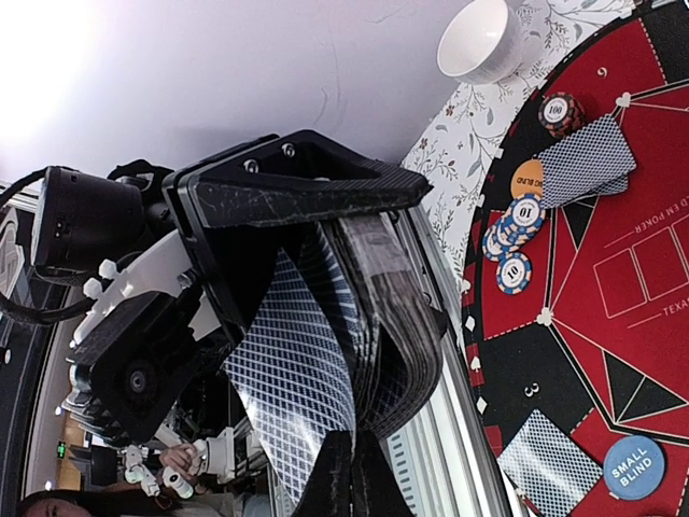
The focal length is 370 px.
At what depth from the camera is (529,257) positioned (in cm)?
30.9

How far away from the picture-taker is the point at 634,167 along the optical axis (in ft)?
0.73

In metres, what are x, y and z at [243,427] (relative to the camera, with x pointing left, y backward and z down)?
(0.268, -0.867, 0.447)

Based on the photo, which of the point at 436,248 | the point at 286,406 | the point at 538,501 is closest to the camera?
the point at 286,406

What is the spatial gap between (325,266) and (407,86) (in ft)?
1.62

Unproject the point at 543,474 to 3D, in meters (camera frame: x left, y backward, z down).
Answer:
(-0.160, -0.232, 0.177)

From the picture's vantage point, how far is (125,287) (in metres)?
0.13

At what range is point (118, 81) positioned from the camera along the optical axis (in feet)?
1.41

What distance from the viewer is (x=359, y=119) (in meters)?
0.55

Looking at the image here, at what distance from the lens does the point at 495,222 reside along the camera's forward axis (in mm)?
346

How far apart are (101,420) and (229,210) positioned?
0.265 feet

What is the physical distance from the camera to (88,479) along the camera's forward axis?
82.49 inches

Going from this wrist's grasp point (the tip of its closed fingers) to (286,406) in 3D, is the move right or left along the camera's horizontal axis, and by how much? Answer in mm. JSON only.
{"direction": "left", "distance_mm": 18}

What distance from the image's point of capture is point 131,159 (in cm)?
53.3

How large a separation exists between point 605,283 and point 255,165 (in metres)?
0.27

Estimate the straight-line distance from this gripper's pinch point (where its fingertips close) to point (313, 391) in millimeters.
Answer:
19

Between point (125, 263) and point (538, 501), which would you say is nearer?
point (125, 263)

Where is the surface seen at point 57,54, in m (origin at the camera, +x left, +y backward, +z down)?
(0.423, -0.364, -0.296)

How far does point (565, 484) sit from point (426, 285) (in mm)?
274

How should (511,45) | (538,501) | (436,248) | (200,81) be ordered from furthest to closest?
1. (200,81)
2. (436,248)
3. (511,45)
4. (538,501)

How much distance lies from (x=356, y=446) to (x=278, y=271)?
77 mm

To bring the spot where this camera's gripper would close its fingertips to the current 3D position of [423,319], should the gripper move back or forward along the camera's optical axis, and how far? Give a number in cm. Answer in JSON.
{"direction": "back", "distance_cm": 1.9}

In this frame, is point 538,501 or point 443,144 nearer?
point 538,501

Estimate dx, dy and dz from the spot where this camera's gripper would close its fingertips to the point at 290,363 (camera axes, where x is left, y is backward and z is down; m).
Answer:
(0.018, -0.013, -0.020)

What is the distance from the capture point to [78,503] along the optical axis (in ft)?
2.03

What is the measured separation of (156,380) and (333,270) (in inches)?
2.80

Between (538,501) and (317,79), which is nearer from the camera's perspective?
(538,501)
